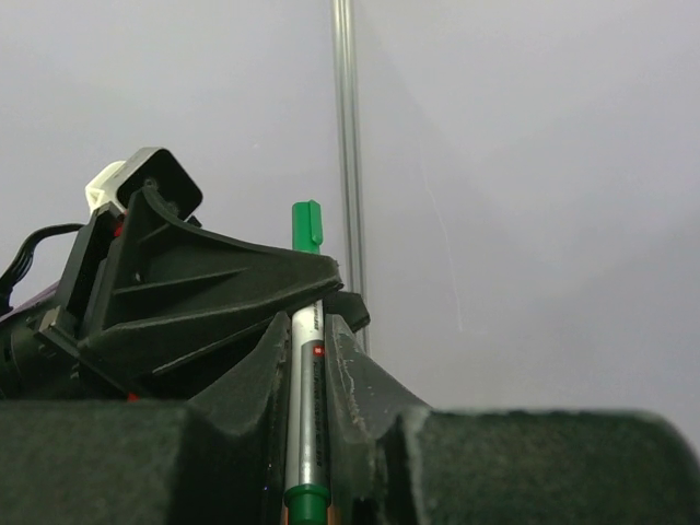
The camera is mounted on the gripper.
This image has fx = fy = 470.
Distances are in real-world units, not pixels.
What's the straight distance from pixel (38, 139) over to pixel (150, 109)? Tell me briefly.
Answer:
Straight-line distance, pixel (38, 139) to pixel (150, 109): 16.3 centimeters.
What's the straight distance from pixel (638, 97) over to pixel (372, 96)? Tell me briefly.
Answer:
Straight-line distance, pixel (638, 97) to pixel (372, 96): 43.8 centimeters.
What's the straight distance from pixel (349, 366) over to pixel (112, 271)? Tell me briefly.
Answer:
Straight-line distance, pixel (349, 366) to pixel (112, 271): 11.4 centimeters.
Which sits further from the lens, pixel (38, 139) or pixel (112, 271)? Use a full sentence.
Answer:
Between pixel (112, 271) and pixel (38, 139), the object deeper in the scene is pixel (38, 139).
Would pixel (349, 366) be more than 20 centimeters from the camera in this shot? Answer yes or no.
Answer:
no
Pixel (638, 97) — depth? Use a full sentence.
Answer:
From the lens, pixel (638, 97) is about 62.5 centimeters away.
